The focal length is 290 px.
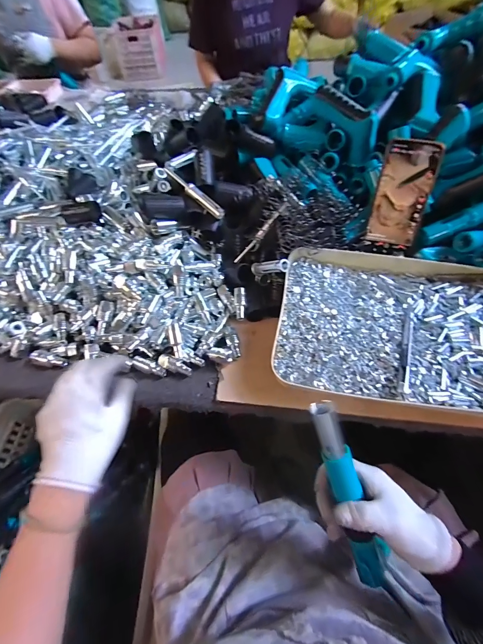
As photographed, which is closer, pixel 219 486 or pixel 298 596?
pixel 298 596

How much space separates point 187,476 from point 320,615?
259 millimetres

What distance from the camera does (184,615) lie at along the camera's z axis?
1.253 feet

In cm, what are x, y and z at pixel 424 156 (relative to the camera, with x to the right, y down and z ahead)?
(26.4, -23.8, 42.0)

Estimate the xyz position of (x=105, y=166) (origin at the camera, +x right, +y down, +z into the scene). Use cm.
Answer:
(-34.2, -38.9, 73.1)

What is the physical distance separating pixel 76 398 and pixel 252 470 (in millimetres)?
403

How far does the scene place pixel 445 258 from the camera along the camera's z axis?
44.1cm

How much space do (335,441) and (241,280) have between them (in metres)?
0.28

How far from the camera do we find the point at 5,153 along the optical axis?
2.353 feet

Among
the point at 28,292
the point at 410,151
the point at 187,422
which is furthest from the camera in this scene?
the point at 187,422

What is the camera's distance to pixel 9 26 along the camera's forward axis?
1.26m

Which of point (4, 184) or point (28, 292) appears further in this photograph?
point (4, 184)

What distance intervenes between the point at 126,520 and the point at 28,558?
0.42 metres

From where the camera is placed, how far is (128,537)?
626 millimetres

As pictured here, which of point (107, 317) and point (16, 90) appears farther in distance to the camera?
point (16, 90)

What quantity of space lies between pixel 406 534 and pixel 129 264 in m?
0.48

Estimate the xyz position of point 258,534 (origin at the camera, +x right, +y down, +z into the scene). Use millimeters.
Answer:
(27, 334, 459)

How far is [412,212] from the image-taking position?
45.0 cm

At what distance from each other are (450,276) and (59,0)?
6.182ft

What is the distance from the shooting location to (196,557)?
1.392 ft

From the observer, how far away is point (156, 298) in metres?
0.44

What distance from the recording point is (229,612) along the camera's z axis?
36.2cm

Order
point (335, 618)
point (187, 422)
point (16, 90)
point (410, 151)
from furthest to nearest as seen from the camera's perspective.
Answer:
point (16, 90) > point (187, 422) > point (410, 151) > point (335, 618)
